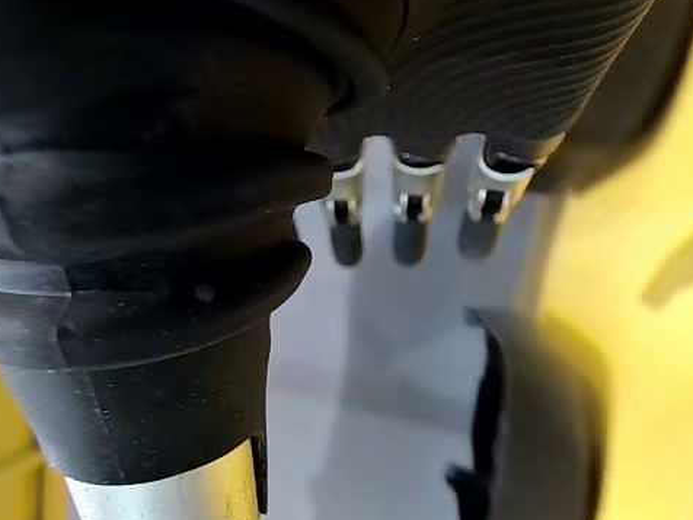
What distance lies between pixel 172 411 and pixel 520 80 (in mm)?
88

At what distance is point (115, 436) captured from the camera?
72 mm

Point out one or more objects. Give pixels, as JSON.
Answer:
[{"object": "housing", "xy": [527, 477]}]

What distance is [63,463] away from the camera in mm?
77

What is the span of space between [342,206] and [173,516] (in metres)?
0.117

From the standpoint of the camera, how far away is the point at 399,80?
8.9 cm

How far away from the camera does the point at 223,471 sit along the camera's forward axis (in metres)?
0.082

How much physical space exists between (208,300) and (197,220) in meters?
0.013

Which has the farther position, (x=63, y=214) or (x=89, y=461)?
(x=89, y=461)

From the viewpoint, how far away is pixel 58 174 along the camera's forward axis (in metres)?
0.051

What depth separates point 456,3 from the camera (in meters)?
0.070

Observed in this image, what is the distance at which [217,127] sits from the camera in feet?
0.189

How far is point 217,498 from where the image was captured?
0.273 ft

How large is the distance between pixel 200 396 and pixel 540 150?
10.1cm

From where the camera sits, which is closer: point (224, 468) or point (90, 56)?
point (90, 56)

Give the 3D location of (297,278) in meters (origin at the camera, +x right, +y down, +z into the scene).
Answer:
(-0.009, 0.003, 0.078)

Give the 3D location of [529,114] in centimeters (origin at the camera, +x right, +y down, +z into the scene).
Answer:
(3.9, -3.1, 9.8)
